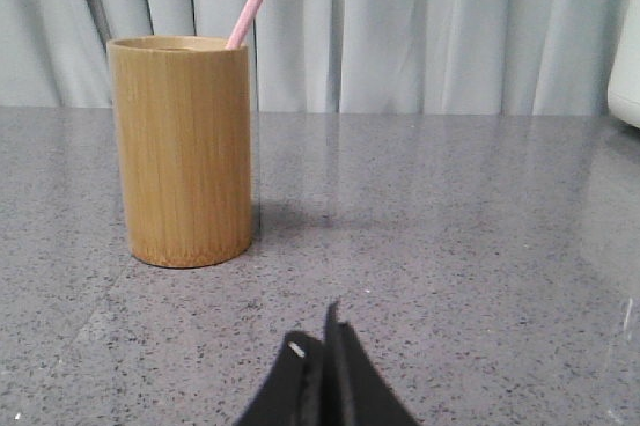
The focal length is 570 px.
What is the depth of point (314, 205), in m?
0.455
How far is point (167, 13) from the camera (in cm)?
72.5
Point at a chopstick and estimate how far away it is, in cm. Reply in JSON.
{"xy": [257, 0], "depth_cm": 32.1}
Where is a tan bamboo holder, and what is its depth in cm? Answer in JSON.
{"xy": [183, 152], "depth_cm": 32.5}
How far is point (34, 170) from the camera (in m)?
0.527
